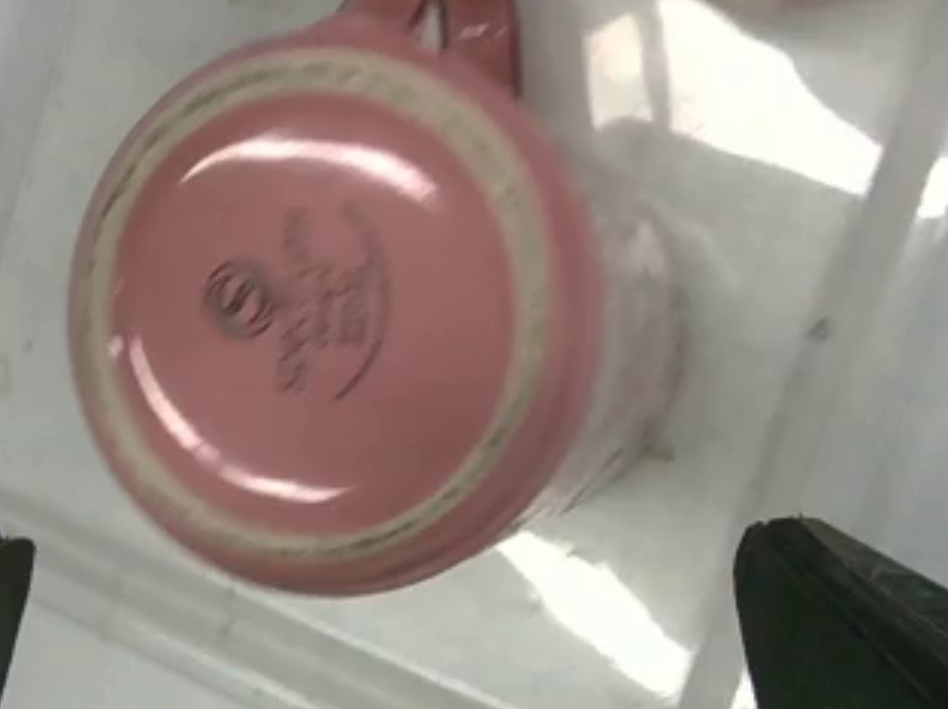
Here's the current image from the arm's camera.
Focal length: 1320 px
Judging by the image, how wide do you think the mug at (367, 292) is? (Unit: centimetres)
Somewhere near 8.4 centimetres.
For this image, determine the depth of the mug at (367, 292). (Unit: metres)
I'd estimate 0.194 metres.
